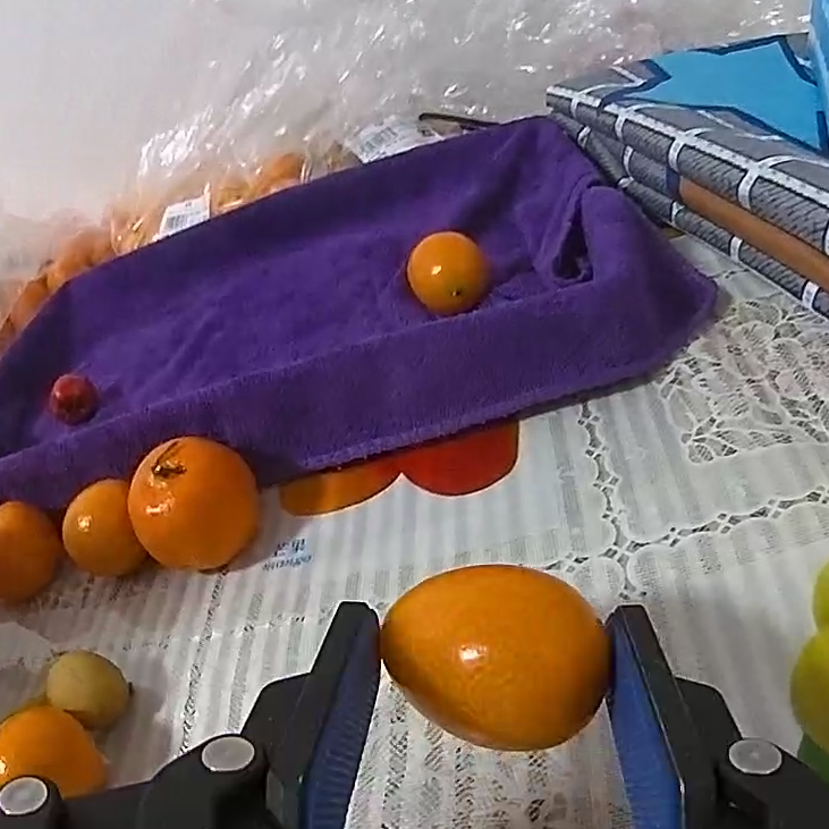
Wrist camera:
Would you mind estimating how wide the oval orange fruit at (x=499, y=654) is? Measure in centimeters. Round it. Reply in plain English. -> In reality, the oval orange fruit at (x=499, y=654) is 4 centimeters wide.
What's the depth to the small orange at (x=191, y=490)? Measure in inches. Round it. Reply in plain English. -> The depth of the small orange at (x=191, y=490) is 8 inches.
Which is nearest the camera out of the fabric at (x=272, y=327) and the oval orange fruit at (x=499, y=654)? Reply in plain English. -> Comparing the fabric at (x=272, y=327) with the oval orange fruit at (x=499, y=654), the nearer to the camera is the oval orange fruit.
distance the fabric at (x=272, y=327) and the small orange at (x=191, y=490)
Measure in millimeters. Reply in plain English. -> The direct distance between the fabric at (x=272, y=327) and the small orange at (x=191, y=490) works out to 140 millimeters.
